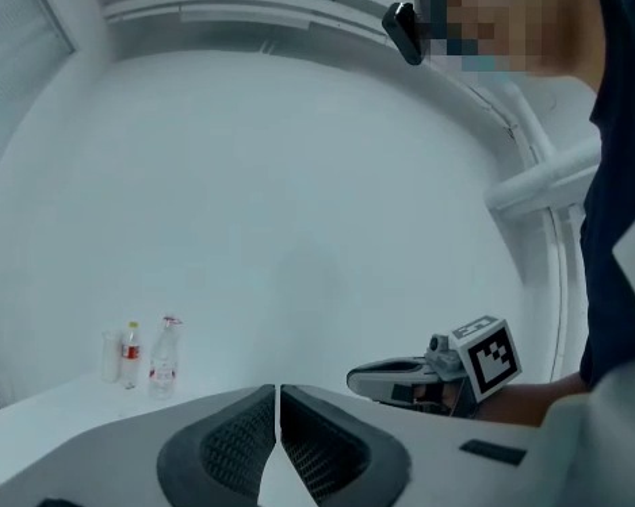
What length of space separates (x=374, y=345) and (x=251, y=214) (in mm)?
714

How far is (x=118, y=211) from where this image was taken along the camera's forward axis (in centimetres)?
61.0

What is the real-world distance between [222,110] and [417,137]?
1.133 metres

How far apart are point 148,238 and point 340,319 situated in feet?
2.676

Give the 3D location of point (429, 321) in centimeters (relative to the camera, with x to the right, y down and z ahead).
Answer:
(52.2, 29.0, 87.1)

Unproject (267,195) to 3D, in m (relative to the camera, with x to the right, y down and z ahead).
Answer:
(-0.196, -0.241, 0.809)

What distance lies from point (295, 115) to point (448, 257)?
105.3cm

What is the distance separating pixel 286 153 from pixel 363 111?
2.023 ft

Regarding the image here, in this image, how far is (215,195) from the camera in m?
0.751

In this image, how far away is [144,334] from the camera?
0.529 m

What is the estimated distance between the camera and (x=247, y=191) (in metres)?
0.791

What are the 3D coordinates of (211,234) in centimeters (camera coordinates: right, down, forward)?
(-39.2, -8.1, 70.5)

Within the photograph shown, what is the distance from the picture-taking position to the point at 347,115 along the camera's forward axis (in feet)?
3.533

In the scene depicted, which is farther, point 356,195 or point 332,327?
point 356,195

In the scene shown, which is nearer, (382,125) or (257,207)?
(257,207)

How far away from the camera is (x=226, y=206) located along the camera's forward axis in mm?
751

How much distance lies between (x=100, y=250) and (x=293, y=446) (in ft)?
3.212

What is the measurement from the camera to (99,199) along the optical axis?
1.942ft

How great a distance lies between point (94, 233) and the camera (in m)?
0.552

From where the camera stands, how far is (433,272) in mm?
954

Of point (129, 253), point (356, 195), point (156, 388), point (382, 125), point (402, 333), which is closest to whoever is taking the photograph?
point (156, 388)

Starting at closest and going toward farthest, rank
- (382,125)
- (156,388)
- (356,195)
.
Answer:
(156,388)
(356,195)
(382,125)
